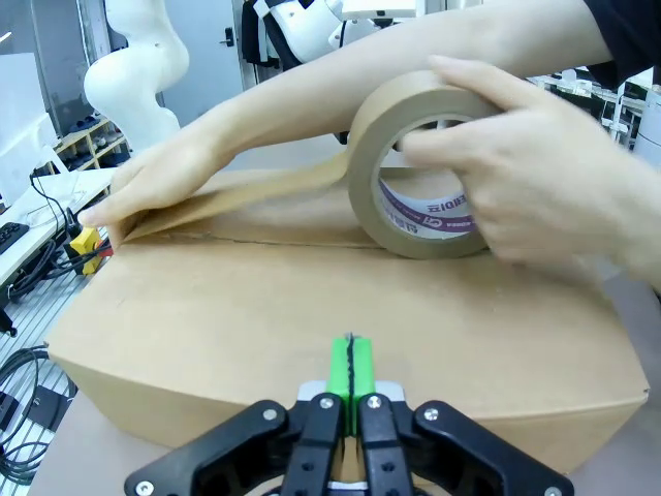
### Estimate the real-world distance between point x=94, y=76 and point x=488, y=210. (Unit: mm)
605 mm.

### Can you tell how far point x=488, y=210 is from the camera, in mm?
170 mm.

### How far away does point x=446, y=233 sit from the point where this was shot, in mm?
226 mm.

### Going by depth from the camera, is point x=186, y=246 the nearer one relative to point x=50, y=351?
No.

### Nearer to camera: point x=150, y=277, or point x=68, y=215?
Point x=150, y=277.

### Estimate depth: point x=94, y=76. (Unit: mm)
459 mm.

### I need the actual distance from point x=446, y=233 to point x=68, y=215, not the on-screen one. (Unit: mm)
779 mm.

